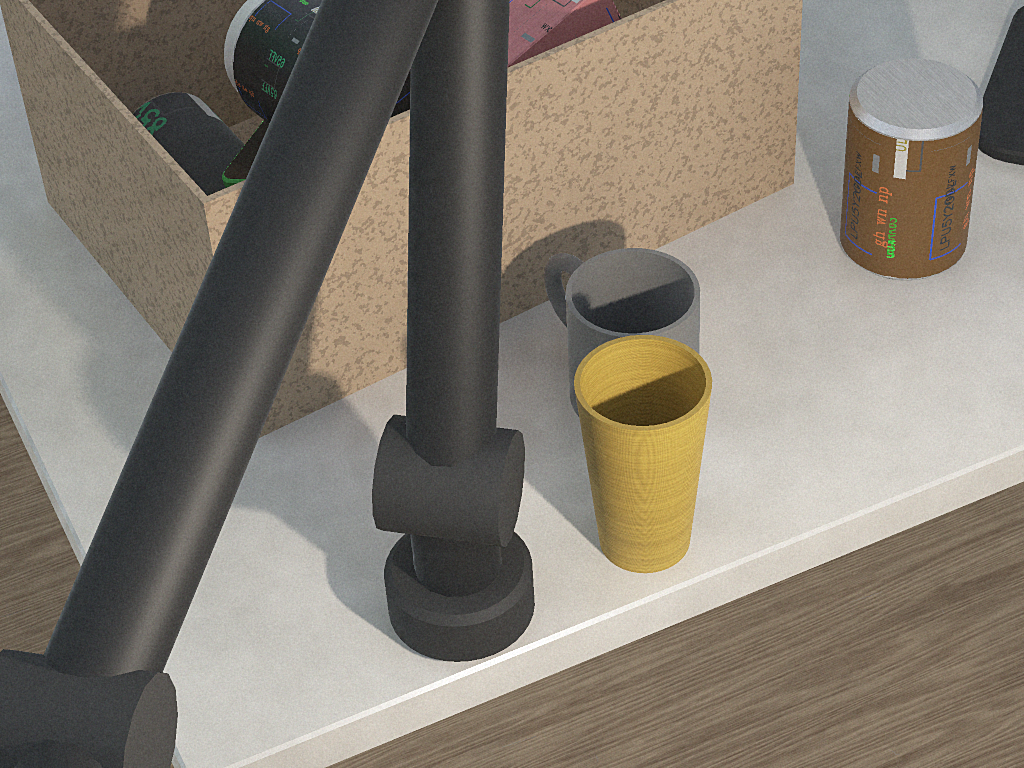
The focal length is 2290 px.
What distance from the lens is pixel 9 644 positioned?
2.03m

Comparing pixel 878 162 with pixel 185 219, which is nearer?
pixel 185 219

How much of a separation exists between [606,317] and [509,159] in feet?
0.34

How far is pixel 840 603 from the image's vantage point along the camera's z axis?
201.4 centimetres

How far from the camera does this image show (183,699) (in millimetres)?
1131

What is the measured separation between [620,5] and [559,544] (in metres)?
0.44

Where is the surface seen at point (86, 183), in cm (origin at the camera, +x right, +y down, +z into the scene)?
(-24.5, -11.6, 132.0)

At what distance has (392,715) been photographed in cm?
112.9

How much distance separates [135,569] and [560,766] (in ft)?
3.59

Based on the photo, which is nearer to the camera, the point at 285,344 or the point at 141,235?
the point at 285,344

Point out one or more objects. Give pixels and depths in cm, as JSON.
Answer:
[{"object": "can", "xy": [909, 168], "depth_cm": 126.7}]

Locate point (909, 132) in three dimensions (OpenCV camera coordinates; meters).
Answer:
(0.218, -0.138, 1.253)

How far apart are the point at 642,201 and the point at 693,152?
0.04 m

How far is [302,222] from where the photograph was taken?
0.89m

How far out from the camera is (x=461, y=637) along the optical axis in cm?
112.2

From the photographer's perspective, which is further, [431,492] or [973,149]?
[973,149]

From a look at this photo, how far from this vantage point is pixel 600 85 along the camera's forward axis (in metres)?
1.25

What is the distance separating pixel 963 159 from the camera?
4.178 ft
